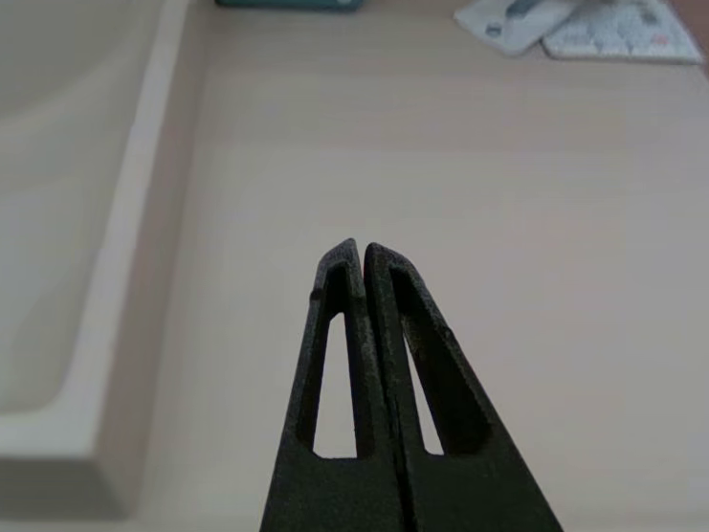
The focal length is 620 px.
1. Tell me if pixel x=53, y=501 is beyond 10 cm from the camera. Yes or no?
Yes
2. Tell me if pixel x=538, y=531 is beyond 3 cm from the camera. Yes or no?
Yes
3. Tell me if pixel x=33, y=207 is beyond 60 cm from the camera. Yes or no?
No
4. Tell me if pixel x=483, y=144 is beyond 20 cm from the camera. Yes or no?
Yes
